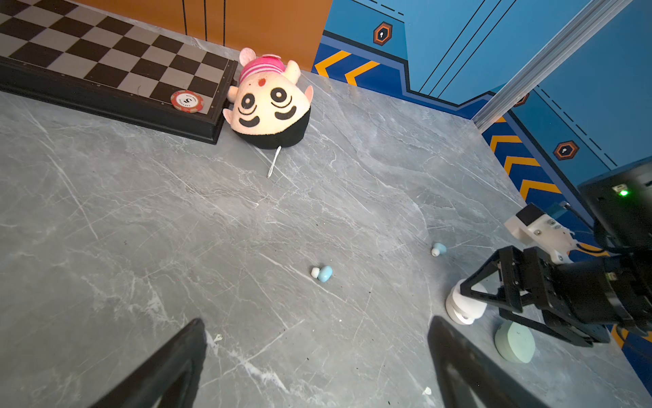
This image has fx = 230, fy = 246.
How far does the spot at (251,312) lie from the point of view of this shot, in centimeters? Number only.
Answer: 25.0
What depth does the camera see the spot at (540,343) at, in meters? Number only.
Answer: 0.366
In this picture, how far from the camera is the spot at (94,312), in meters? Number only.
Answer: 0.207
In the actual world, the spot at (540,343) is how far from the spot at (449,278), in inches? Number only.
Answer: 6.8
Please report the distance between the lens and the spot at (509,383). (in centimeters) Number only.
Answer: 6.1
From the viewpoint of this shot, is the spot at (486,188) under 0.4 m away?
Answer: No.
